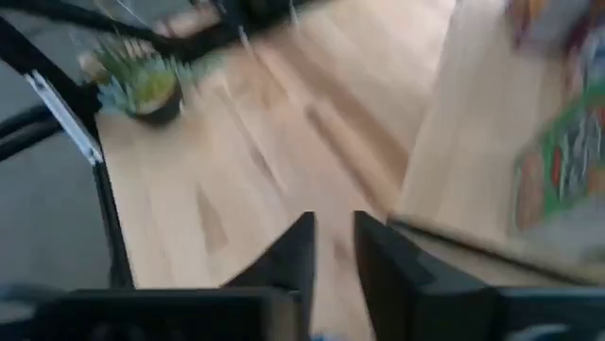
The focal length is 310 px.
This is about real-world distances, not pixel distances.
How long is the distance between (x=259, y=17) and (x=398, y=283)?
62.2 cm

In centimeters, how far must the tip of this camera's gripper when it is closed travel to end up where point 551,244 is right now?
16.4

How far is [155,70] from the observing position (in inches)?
18.81

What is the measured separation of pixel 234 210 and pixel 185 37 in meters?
0.396

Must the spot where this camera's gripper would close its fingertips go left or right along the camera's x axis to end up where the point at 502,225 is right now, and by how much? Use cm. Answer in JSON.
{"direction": "right", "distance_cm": 13.0}

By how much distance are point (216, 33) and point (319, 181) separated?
385 millimetres

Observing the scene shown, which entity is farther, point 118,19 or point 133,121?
point 133,121

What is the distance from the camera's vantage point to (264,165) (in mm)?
454

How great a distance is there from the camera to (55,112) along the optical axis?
492 mm

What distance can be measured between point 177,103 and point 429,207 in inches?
16.80

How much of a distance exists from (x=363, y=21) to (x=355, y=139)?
0.266m

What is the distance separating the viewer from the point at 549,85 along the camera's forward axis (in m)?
0.272

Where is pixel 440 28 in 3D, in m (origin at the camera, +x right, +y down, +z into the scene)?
(0.230, -0.249, 0.535)

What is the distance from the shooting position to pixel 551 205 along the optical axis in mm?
189

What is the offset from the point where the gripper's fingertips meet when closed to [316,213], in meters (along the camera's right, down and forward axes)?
(-0.001, 0.038, 0.297)

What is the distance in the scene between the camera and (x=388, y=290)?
71mm

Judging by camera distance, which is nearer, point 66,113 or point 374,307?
point 374,307

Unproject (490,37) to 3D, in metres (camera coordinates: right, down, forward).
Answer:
(0.185, -0.136, 0.311)

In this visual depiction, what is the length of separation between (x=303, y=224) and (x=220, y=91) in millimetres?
498

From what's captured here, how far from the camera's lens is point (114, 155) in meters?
0.504

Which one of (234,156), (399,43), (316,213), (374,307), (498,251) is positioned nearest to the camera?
(374,307)

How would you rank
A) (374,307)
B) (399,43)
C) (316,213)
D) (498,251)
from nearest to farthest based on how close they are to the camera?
(374,307), (498,251), (316,213), (399,43)

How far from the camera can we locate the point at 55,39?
45.8 cm

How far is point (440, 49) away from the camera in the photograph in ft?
1.679

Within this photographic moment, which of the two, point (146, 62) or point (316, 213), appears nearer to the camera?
point (316, 213)

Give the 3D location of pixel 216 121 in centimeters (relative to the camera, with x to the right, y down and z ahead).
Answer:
(-15.5, -8.2, 50.9)

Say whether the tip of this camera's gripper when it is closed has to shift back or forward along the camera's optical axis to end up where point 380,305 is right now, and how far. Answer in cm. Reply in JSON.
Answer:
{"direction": "back", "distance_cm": 3.2}
